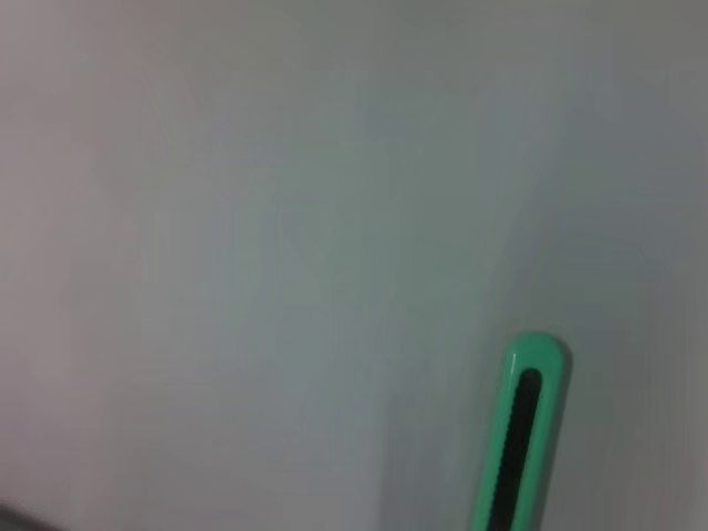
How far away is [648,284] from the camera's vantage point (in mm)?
193

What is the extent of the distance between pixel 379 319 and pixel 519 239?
4.7 cm

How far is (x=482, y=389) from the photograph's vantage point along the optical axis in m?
0.198

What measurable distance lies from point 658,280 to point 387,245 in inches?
3.03

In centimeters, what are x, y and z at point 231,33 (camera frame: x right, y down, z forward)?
(-3.4, -6.9, 19.9)

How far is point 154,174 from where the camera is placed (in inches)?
8.00

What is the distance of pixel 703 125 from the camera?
18.9 cm

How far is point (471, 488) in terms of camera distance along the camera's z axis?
0.200 meters

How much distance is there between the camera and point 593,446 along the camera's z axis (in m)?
0.197

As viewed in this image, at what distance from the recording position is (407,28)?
0.194 meters

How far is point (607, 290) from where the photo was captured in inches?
7.63

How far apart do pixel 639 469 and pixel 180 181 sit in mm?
158

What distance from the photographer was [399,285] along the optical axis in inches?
7.83

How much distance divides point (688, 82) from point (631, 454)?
0.106 metres

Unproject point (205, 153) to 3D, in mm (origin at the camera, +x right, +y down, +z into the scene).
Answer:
(-42, -34, 201)

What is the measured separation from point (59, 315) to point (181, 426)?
5.1cm

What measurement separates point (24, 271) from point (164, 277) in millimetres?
43

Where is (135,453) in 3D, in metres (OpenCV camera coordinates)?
(-0.065, 0.057, 0.209)
